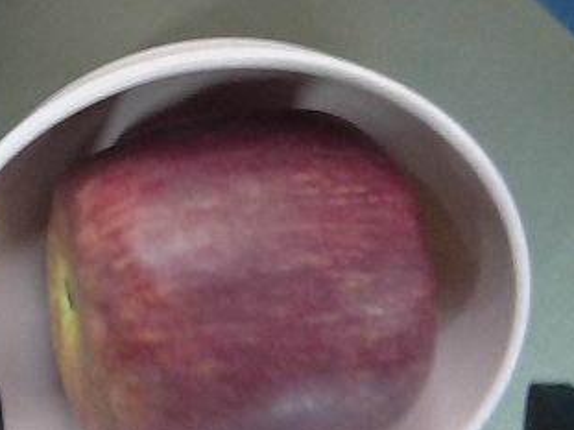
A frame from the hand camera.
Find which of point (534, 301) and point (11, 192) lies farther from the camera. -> Point (534, 301)
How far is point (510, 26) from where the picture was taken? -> 8.1in
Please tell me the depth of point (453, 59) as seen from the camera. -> 8.2in
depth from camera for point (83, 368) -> 6.5in
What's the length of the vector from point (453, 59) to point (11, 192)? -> 4.2in
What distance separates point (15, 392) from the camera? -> 7.3in
